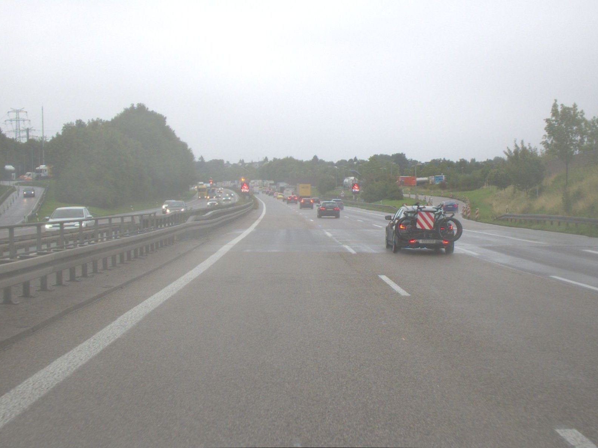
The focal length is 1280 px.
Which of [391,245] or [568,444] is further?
[391,245]

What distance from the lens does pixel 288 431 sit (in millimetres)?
8679

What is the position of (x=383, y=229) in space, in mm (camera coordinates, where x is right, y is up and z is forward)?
(2402, -140, 36502)

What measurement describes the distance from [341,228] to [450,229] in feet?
10.4

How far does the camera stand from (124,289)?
70.4 ft

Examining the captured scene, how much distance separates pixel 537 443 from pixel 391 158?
28.4m

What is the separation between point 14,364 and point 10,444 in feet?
12.5

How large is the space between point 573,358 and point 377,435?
4.98 m

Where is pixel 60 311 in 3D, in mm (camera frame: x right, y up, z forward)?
(-3103, -1136, 16693)

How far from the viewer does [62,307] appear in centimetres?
1734

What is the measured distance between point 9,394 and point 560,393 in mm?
4469

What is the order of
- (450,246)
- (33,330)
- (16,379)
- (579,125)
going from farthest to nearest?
1. (579,125)
2. (450,246)
3. (33,330)
4. (16,379)

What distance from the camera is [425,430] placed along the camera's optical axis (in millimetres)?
8840

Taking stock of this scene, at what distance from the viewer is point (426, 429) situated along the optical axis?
8.66 m

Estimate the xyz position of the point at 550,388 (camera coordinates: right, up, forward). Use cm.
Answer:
(211, -138, 1075)

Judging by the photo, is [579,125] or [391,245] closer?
[391,245]

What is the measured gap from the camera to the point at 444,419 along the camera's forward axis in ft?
29.6

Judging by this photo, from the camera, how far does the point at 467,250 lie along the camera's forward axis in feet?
119

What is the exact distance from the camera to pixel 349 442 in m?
8.24

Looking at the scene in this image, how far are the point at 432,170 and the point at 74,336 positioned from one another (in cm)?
2271

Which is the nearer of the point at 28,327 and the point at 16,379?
the point at 16,379

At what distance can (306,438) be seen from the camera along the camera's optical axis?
840cm

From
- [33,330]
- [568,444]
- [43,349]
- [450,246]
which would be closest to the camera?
[568,444]
